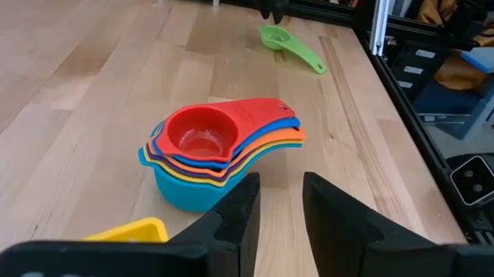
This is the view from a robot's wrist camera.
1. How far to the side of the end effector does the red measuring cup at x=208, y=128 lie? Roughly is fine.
Left: 0.05 m.
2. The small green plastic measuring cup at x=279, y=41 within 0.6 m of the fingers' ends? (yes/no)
Yes.
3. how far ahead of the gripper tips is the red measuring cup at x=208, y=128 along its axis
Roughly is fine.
About 0.15 m.
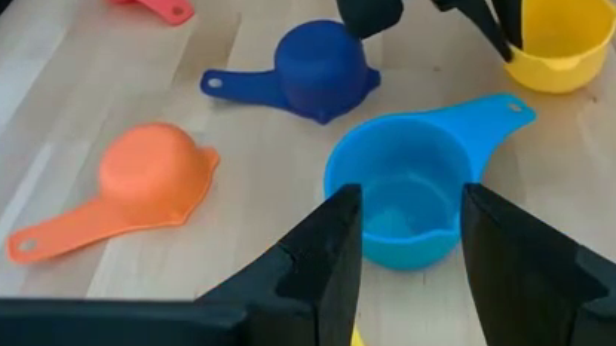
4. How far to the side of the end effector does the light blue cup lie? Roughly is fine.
Right: 0.02 m.
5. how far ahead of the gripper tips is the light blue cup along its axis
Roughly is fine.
About 0.19 m.
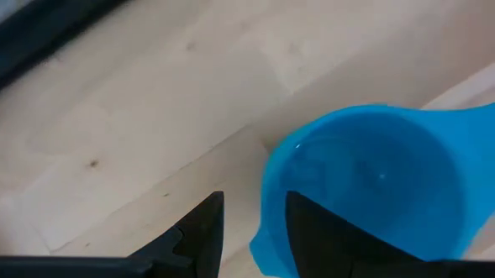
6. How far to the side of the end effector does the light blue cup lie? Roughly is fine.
Right: 0.07 m.
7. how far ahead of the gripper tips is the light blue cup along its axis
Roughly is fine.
About 0.03 m.
